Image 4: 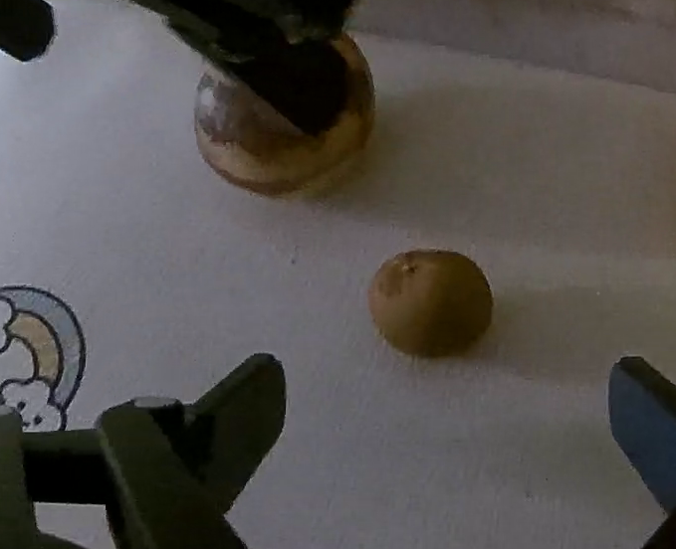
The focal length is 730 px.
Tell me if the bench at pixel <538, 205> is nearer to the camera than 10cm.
No
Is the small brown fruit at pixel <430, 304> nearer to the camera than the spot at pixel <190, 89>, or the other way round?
The small brown fruit at pixel <430, 304>
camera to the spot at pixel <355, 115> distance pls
Approximately 18.9cm
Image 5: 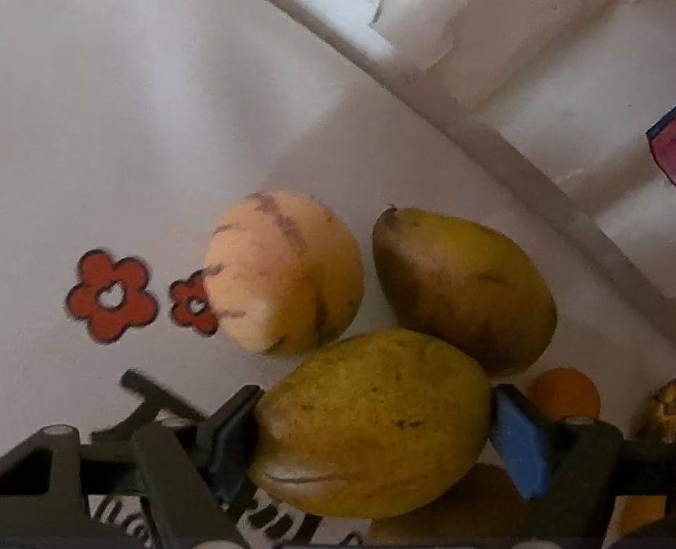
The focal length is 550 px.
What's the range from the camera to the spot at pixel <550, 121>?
Approximately 18.1cm
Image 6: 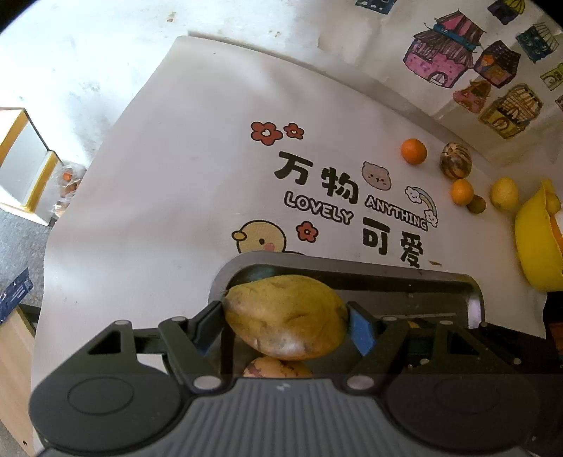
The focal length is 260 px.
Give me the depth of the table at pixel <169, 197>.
Approximately 19.2cm
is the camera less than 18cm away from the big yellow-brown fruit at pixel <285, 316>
Yes
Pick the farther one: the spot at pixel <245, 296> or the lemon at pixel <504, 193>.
The lemon at pixel <504, 193>
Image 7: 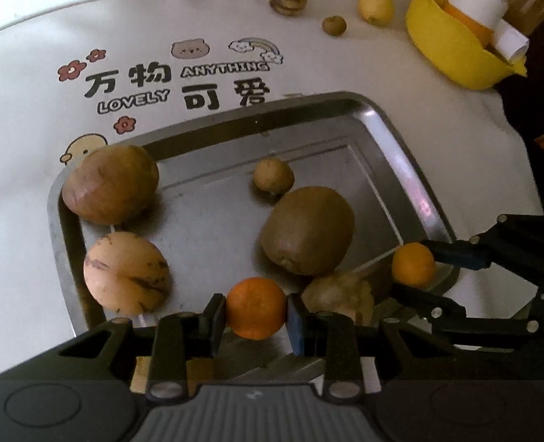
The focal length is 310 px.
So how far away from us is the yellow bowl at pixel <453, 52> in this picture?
Approximately 29.4cm
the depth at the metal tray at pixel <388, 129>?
Approximately 26.8cm
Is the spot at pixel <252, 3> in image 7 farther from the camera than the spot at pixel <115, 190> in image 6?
Yes
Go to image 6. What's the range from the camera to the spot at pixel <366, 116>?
Approximately 28.9cm
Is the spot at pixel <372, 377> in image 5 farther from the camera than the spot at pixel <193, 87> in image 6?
No
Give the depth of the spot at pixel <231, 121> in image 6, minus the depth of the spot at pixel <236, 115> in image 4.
4.7cm
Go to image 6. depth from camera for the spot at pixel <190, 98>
Approximately 22.5cm
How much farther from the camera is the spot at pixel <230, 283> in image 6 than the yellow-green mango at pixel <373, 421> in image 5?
5.0cm
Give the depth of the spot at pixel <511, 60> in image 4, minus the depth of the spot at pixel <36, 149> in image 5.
6.1cm
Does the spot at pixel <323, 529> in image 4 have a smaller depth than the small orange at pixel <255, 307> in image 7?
No
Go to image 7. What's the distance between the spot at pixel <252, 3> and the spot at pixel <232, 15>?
Approximately 4.4cm
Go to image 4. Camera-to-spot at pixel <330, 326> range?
Approximately 19.3cm
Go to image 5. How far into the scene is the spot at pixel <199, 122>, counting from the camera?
Approximately 19.5cm
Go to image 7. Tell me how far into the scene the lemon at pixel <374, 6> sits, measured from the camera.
Approximately 32.7cm
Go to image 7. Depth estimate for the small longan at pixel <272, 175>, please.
Approximately 21.1cm
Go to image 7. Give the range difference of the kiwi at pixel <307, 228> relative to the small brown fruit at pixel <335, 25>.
Approximately -13.0cm
